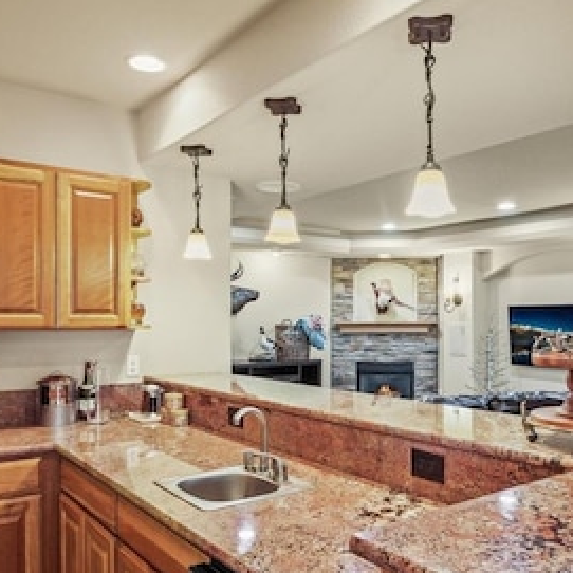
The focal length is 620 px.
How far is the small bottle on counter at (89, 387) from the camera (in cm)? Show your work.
Opposite edges: (89, 359), (89, 422)
True span: about 31.8 cm
Apparent span = 422 - 359 = 63 px
Distance from the camera = focal length * true span / apparent span = 620 * 31.8 / 63 = 313.0 cm
